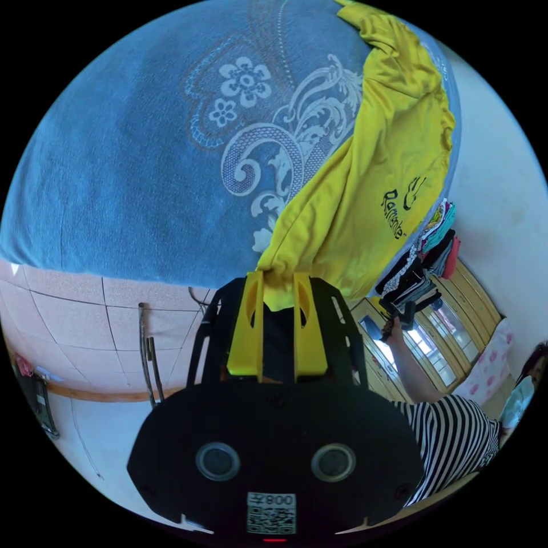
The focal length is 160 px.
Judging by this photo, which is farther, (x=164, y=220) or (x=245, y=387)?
(x=164, y=220)

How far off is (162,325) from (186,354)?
0.780 metres

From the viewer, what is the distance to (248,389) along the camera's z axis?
0.049 metres

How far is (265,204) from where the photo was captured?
160mm

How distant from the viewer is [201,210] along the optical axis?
12.7cm

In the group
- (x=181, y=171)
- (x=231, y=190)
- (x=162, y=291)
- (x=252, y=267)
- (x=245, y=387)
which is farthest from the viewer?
(x=162, y=291)

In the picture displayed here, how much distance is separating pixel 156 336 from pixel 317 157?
163.3cm

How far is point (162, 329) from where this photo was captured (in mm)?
1112

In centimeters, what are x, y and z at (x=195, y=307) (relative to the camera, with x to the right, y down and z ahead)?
(-62.1, 22.9, 112.9)

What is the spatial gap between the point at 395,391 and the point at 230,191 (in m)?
2.493

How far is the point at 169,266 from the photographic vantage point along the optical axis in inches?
5.63

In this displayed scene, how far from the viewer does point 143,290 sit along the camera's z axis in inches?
30.92

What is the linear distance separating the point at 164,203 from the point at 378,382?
2.476m

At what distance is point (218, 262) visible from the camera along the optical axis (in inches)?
7.00

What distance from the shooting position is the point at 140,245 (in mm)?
110

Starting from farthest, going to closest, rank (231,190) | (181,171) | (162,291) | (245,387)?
(162,291), (231,190), (181,171), (245,387)

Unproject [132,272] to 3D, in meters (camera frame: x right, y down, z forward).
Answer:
(-0.144, -0.006, 0.121)

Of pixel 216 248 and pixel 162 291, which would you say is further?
pixel 162 291

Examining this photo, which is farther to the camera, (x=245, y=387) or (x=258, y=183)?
(x=258, y=183)

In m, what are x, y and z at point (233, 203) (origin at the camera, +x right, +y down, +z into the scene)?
(-0.041, -0.071, 0.140)

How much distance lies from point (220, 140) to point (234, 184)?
42 mm

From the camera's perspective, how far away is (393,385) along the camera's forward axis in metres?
1.402

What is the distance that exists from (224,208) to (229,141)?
6.1 cm
